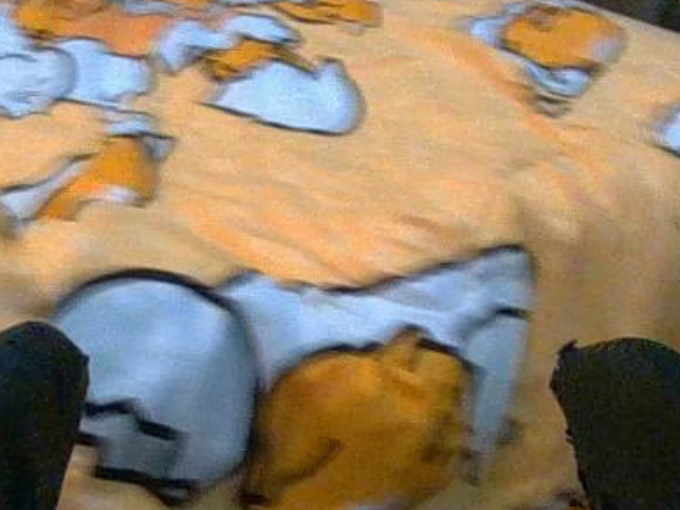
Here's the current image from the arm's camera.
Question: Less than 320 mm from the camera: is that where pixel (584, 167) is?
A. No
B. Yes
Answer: A.

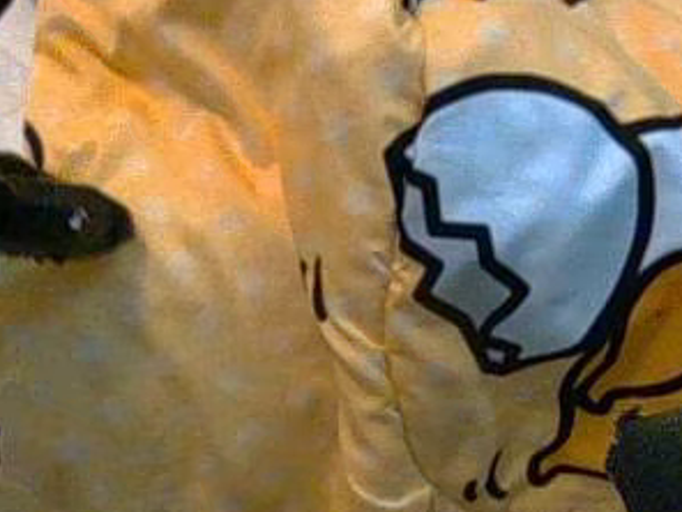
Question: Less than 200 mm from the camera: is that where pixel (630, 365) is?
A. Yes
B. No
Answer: B.

